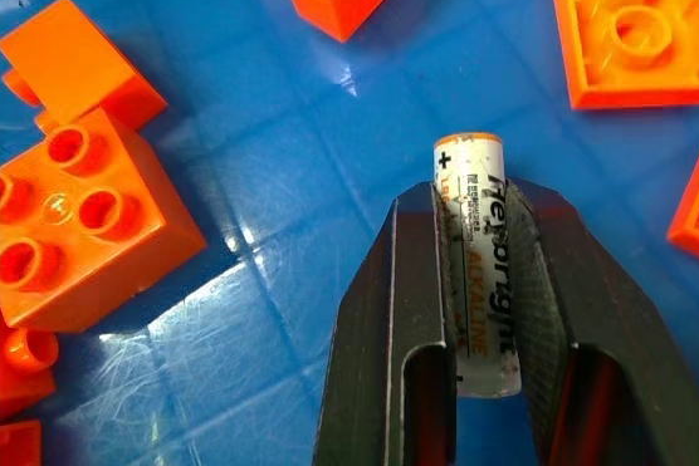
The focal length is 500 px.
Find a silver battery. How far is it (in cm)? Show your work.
Pixel: (474, 266)
Opposite edges: (466, 133), (486, 397)
Apparent span = sqrt((486 - 466)^2 + (397 - 133)^2) = 265 px
Real span ≈ 4.8 cm
Depth = focal length * real span / apparent span = 500 * 4.8 / 265 = 9.1 cm
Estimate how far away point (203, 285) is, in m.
0.106
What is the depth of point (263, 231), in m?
0.109
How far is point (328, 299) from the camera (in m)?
0.102
